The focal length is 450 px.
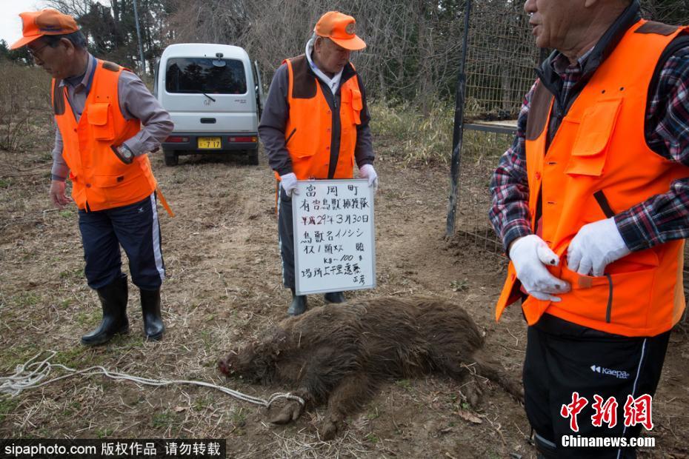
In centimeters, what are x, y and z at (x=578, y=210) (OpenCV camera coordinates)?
(69, -6, 130)

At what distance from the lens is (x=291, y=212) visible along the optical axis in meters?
3.18

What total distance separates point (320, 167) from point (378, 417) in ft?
5.31

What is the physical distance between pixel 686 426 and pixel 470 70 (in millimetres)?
3388

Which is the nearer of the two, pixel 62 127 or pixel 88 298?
pixel 62 127

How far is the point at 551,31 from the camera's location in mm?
1336

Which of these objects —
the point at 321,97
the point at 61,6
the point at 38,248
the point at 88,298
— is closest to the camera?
the point at 321,97

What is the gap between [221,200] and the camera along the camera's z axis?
6.75 metres

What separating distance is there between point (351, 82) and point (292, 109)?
1.54 feet

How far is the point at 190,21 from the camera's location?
19828 millimetres

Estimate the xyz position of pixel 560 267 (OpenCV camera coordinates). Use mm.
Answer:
(670, 118, 1382)

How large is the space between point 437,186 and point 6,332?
5.75 metres

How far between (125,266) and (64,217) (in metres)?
2.15

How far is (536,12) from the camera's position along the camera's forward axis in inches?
54.7

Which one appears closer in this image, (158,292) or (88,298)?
(158,292)

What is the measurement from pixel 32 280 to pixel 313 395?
316 centimetres

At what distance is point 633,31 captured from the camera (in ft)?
4.17

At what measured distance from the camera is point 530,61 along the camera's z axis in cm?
443

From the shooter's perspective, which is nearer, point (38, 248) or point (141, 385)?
point (141, 385)

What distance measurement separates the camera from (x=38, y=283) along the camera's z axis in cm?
402

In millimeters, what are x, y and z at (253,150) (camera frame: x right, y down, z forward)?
(-1792, -1558, 8789)

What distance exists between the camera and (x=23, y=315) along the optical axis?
3514 mm

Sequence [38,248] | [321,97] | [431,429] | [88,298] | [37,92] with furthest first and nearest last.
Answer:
[37,92] > [38,248] > [88,298] > [321,97] > [431,429]
